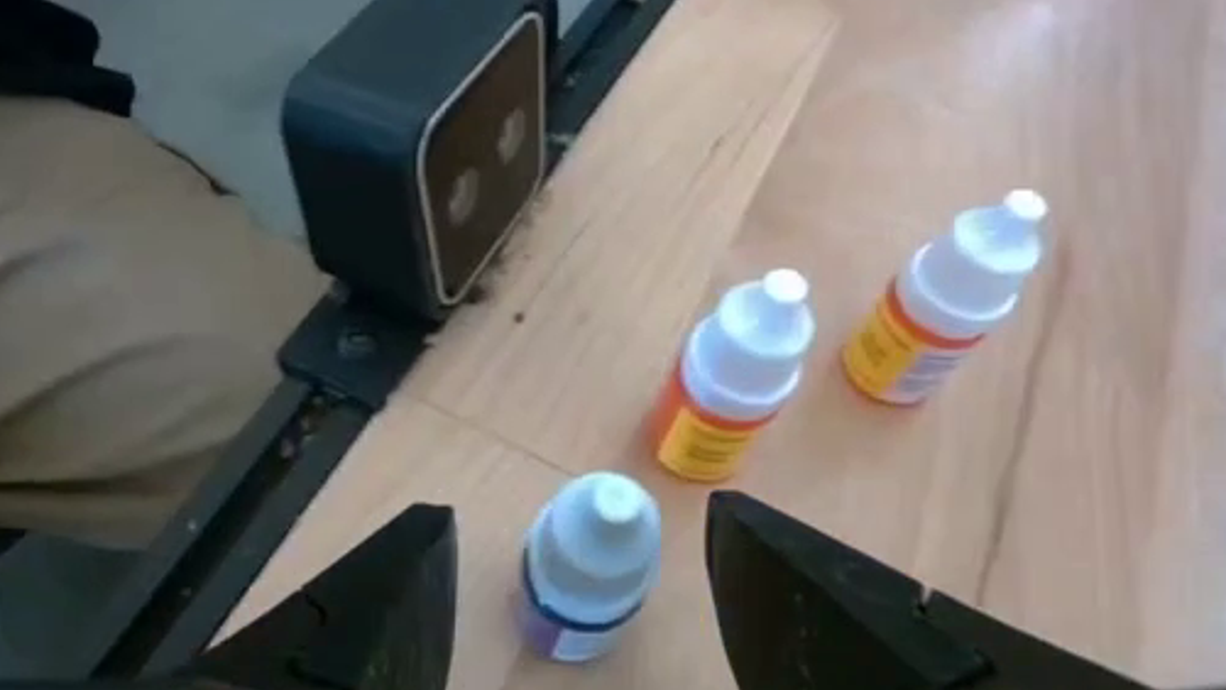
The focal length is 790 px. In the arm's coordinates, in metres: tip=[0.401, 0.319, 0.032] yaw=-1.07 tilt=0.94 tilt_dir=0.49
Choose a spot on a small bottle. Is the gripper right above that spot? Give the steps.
Small bottle: pixel (586, 563)
Going straight down, the gripper lands at: (584, 521)
Offset right in the picture ~ -0.001 m
Offset up in the picture ~ -0.006 m
Picture right, in the arm's axes = (cos(yaw), sin(yaw)) = (cos(-1.07), sin(-1.07)) = (0.480, -0.877)
Picture up, in the arm's axes = (-sin(yaw), cos(yaw)) = (0.877, 0.480)
Move = offset right * picture right + offset up * picture up = -0.001 * (0.480, -0.877) + (-0.006) * (0.877, 0.480) = (-0.006, -0.002) m
Target = tip + move = (0.401, 0.319) + (-0.006, -0.002) = (0.395, 0.317) m
Length of the move = sqrt((-0.006)**2 + (-0.002)**2) = 0.006 m
Lined up (within 0.02 m)? 0.006 < 0.02, so yes
